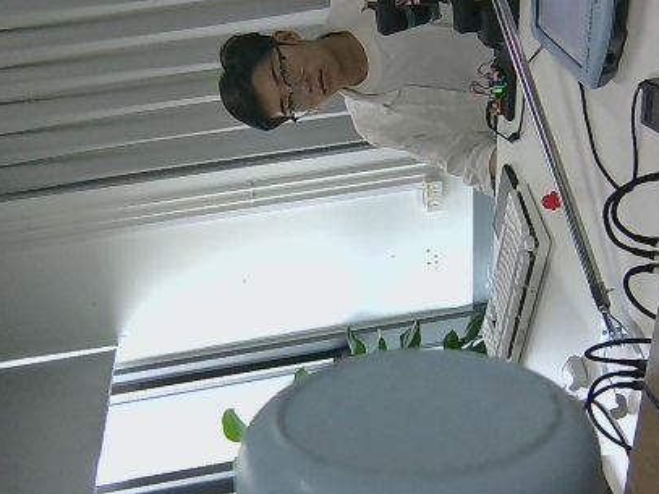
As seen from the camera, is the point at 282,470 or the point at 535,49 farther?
the point at 535,49

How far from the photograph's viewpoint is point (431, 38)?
1.523 m

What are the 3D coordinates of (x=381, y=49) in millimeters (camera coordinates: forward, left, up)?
(1544, -106, 402)

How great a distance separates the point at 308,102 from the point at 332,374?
4.823ft

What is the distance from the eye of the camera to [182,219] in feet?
12.422

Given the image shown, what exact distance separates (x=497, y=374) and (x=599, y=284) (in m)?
0.869

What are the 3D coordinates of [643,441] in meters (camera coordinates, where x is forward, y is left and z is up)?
(0.737, -0.315, -0.195)

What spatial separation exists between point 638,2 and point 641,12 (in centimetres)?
1.2

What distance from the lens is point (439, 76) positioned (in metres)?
1.573

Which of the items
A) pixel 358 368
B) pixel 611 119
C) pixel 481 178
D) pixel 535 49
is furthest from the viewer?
pixel 481 178

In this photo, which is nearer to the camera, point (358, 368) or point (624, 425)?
point (358, 368)

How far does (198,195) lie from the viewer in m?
3.737

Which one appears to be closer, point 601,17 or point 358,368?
point 358,368

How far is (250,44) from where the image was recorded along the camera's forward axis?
5.119 ft

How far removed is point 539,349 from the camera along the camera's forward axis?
125.4cm

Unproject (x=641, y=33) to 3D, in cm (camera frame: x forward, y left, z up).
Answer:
(77.4, -32.3, 22.1)

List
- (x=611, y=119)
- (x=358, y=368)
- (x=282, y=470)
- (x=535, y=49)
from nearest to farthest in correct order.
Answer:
(x=282, y=470) → (x=358, y=368) → (x=611, y=119) → (x=535, y=49)

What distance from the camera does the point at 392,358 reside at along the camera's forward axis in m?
0.132

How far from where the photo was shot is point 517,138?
1.206 m

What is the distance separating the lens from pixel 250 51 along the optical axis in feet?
5.084

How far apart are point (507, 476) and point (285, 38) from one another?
155.0 centimetres
